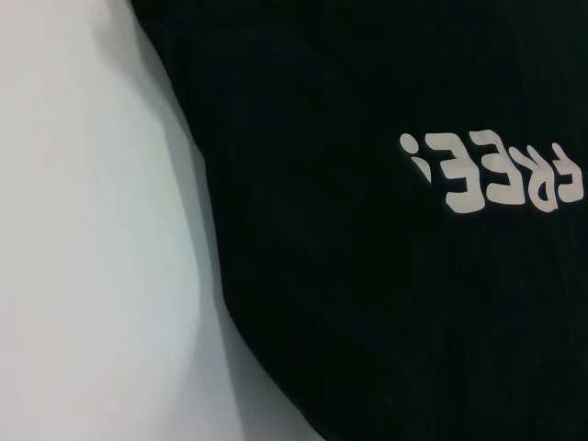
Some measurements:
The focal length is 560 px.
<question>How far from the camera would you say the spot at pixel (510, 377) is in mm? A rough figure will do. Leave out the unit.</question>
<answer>296</answer>
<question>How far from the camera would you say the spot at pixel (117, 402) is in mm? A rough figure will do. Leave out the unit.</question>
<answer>195</answer>
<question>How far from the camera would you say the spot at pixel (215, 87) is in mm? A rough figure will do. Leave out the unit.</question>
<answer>256</answer>
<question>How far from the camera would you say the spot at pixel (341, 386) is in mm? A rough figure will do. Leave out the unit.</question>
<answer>233</answer>
